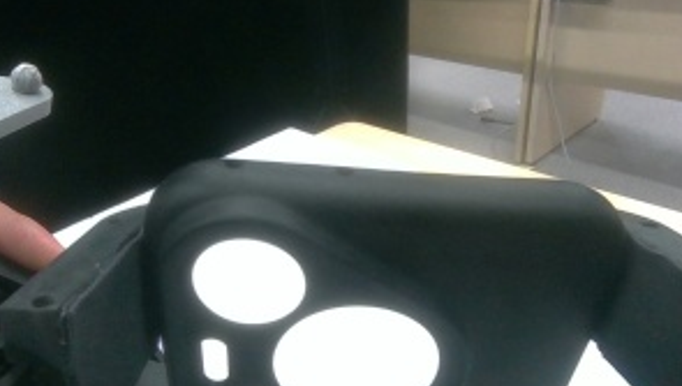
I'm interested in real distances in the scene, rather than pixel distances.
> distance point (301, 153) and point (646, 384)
468 millimeters.
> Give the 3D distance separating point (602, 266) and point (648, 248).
7 millimeters.
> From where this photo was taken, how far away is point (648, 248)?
81 millimeters.
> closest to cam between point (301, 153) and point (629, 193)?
Point (301, 153).
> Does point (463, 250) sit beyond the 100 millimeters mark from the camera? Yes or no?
No.
